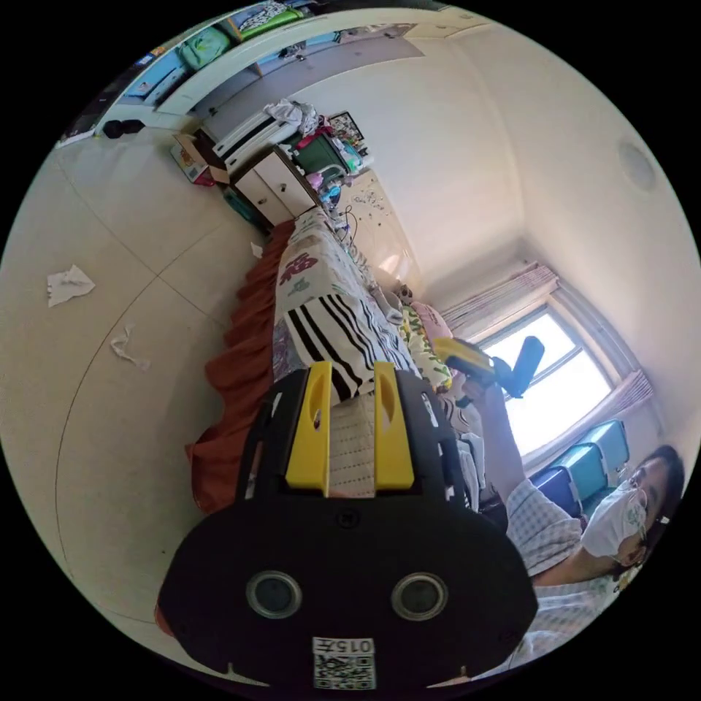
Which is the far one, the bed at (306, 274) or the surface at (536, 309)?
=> the surface at (536, 309)
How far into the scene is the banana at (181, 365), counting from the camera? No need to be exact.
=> not in frame
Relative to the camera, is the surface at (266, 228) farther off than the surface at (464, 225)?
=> no
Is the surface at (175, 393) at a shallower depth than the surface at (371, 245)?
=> yes
